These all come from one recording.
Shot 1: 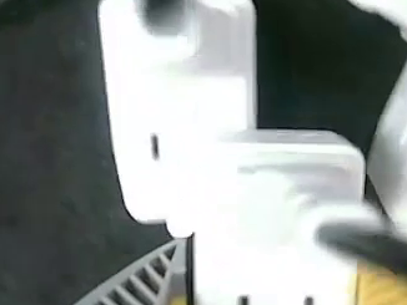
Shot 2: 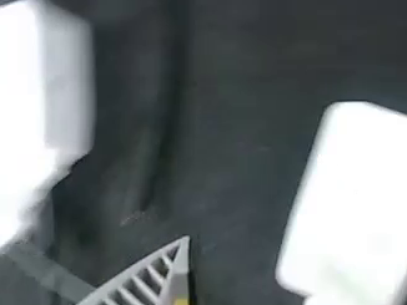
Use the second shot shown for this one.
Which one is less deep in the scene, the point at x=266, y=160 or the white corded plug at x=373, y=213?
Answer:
the white corded plug at x=373, y=213
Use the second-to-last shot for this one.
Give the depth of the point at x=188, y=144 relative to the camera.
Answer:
about 11.5 cm
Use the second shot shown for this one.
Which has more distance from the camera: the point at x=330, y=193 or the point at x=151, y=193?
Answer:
the point at x=151, y=193
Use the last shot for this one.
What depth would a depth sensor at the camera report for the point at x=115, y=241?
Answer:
about 19.6 cm
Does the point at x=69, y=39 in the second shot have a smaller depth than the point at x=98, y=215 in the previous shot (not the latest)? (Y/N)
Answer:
N
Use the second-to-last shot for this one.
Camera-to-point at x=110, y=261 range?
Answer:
about 15.1 cm
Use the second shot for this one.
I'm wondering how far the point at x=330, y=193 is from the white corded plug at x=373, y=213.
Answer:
about 1.2 cm
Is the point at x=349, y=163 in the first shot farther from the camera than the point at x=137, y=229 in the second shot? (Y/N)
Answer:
N
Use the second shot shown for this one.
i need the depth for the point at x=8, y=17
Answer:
about 19.2 cm
